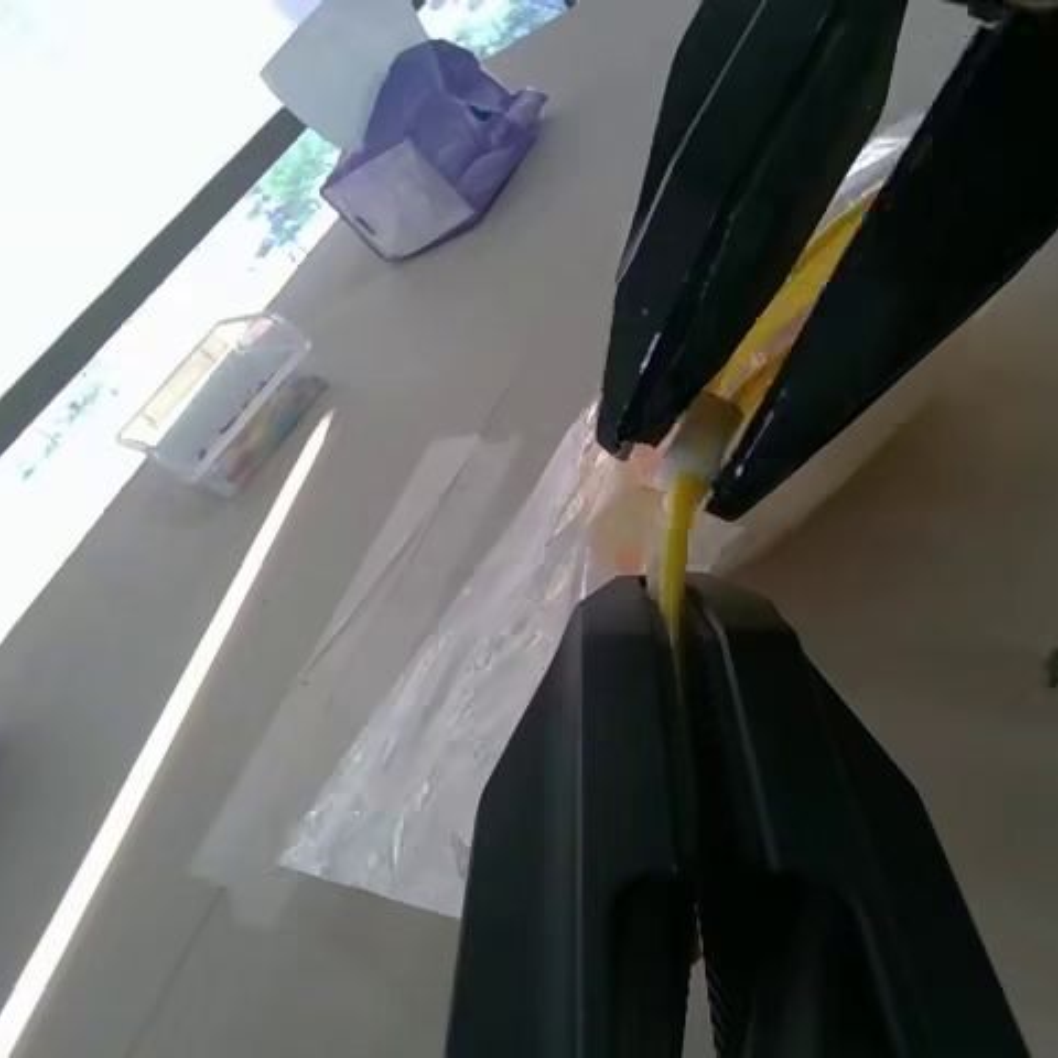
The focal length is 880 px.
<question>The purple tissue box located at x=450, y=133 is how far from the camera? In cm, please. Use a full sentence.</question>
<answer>The purple tissue box located at x=450, y=133 has a depth from the camera of 47.9 centimeters.</answer>
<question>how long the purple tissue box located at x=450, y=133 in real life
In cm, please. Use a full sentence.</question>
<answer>Measured along its longest side, the purple tissue box located at x=450, y=133 is about 12.5 centimeters.</answer>
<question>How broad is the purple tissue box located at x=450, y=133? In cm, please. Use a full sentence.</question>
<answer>The span of the purple tissue box located at x=450, y=133 from edge to edge is 8.2 centimeters.</answer>
